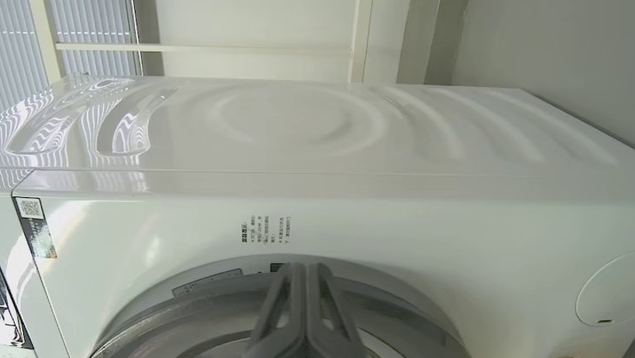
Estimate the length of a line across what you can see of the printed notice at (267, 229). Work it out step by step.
True size: about 4.5 cm
Endpoints: (240, 229), (290, 229)
Size in pixels = 290 - 240 = 50 px
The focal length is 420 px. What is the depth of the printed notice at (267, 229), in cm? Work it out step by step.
Depth = focal length * true size / size in pixels = 420 * 4.5 / 50 = 37.8 cm
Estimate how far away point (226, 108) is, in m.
0.542
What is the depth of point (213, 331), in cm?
39.8
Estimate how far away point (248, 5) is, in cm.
101.3
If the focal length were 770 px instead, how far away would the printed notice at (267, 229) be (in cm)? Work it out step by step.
Depth = focal length * true size / size in pixels = 770 * 4.5 / 50 = 69.3 cm
